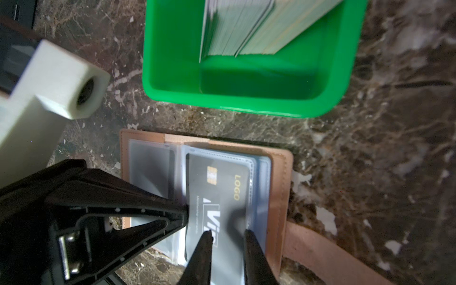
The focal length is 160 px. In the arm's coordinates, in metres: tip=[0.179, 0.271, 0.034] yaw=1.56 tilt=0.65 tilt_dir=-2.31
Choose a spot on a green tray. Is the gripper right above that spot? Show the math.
Green tray: pixel (293, 82)
Where the gripper would land: (233, 229)
Error right in the image ≈ 0.034 m
Error up in the image ≈ 0.085 m
Image right, in the arm's axes = (cos(yaw), sin(yaw)) = (cos(1.56), sin(1.56)) = (0.011, 1.000)
Image up, in the arm's axes = (-sin(yaw), cos(yaw)) = (-1.000, 0.011)
Move = error right × image right + error up × image up = 0.034 × (0.011, 1.000) + 0.085 × (-1.000, 0.011) = (-0.085, 0.035) m
Target = tip + move = (0.179, 0.271) + (-0.085, 0.035) = (0.094, 0.306) m
Distance to move = √((-0.085)² + 0.035²) = 0.092 m
Lined up (within 0.02 m)? 0.092 ≥ 0.02, so no
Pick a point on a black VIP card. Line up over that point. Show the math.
Black VIP card: pixel (217, 179)
Where the gripper would land: (233, 229)
Error right in the image ≈ -0.011 m
Error up in the image ≈ 0.030 m
Image right, in the arm's axes = (cos(yaw), sin(yaw)) = (cos(1.56), sin(1.56)) = (0.011, 1.000)
Image up, in the arm's axes = (-sin(yaw), cos(yaw)) = (-1.000, 0.011)
Move = error right × image right + error up × image up = -0.011 × (0.011, 1.000) + 0.030 × (-1.000, 0.011) = (-0.030, -0.011) m
Target = tip + move = (0.179, 0.271) + (-0.030, -0.011) = (0.149, 0.260) m
Distance to move = √((-0.030)² + (-0.011)²) = 0.032 m
Lined up already (within 0.02 m)? 0.032 ≥ 0.02, so no
